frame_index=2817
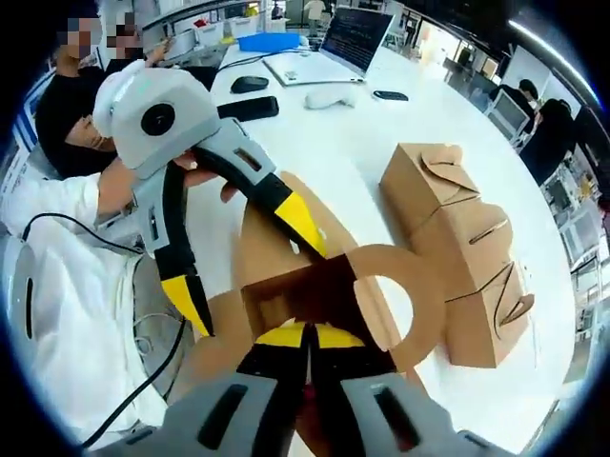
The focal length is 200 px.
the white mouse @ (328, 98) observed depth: 14.3 inches
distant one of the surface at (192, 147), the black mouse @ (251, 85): the black mouse @ (251, 85)
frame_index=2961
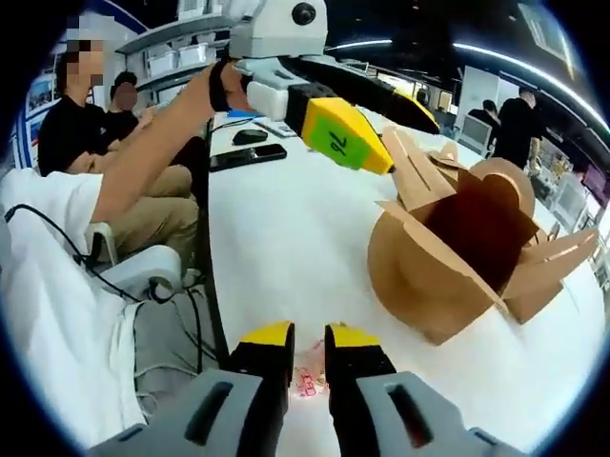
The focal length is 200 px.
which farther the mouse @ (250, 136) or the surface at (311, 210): the mouse @ (250, 136)
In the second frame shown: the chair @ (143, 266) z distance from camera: 10.3 inches
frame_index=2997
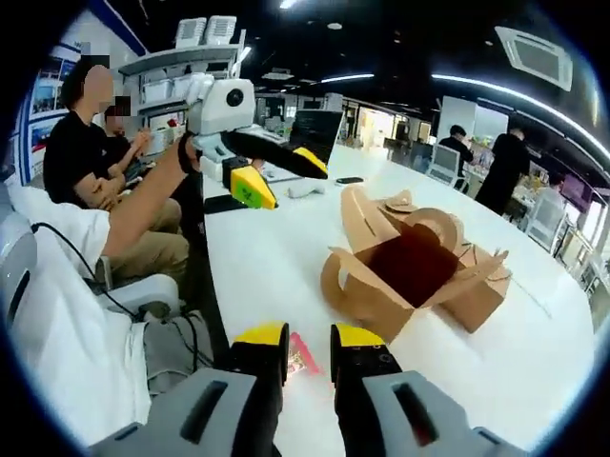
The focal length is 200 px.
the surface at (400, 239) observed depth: 9.8 inches
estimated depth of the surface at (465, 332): 7.9 inches
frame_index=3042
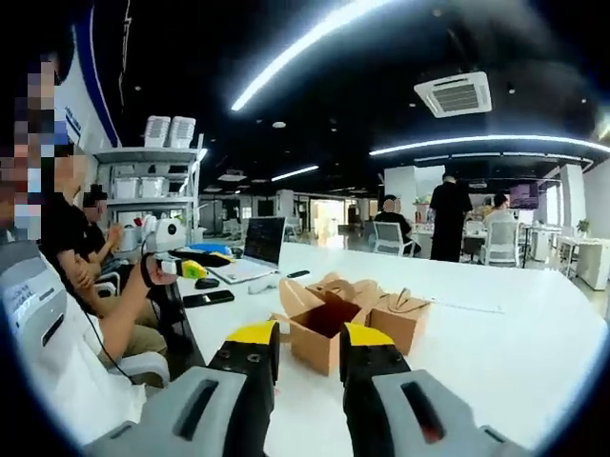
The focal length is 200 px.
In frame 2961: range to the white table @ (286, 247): 8.6 inches
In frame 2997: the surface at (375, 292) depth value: 7.4 inches
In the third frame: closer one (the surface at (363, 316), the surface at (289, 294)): the surface at (363, 316)
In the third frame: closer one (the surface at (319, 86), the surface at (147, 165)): the surface at (147, 165)
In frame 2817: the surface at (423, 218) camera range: 8.1 inches
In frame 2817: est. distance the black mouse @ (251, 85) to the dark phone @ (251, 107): 4.6 inches
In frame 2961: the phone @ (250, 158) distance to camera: 15.0 inches
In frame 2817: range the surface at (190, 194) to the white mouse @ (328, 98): 13.2 inches
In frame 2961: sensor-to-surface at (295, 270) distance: 7.7 inches
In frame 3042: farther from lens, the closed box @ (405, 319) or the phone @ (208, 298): the phone
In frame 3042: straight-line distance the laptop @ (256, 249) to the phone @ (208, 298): 19.4 inches
